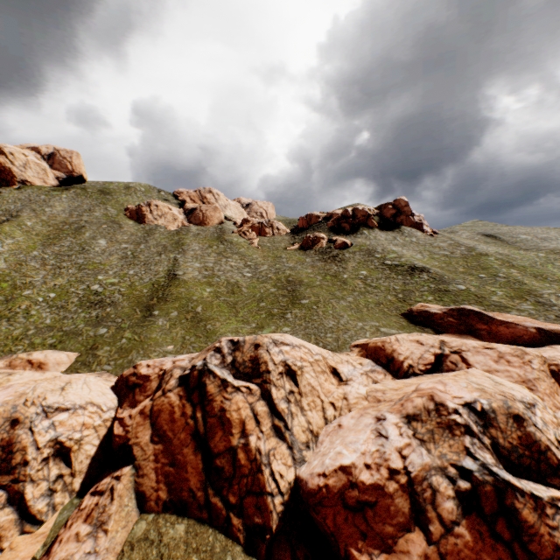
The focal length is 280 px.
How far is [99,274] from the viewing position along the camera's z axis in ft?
160

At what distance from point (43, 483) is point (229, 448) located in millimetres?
11423

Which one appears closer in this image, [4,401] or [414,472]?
[414,472]

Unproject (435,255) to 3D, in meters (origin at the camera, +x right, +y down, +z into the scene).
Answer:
(29.69, -4.60, 53.53)

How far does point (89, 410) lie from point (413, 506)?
2166cm

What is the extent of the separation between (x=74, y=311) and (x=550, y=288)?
219 feet

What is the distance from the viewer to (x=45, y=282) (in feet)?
149

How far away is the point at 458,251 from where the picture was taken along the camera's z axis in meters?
54.8

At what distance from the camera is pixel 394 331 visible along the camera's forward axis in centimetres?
3384

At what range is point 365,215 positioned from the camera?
6431 cm

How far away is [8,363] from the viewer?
27719 millimetres

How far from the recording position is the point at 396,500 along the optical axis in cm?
1405

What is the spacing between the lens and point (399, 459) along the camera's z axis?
15227 mm

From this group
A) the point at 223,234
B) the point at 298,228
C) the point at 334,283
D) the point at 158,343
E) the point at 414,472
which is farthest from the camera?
the point at 298,228

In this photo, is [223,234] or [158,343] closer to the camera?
[158,343]

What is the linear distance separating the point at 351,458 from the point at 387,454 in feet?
6.84

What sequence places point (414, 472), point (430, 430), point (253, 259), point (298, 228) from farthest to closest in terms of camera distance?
point (298, 228) > point (253, 259) > point (430, 430) > point (414, 472)

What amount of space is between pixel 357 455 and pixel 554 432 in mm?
12145

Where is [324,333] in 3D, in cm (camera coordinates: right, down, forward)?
(522, 636, 3309)

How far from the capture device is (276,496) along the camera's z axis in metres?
15.9

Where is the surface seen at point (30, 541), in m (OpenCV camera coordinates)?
(-14.16, 14.80, 15.87)

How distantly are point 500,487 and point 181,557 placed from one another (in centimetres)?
1647

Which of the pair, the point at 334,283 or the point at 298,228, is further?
the point at 298,228
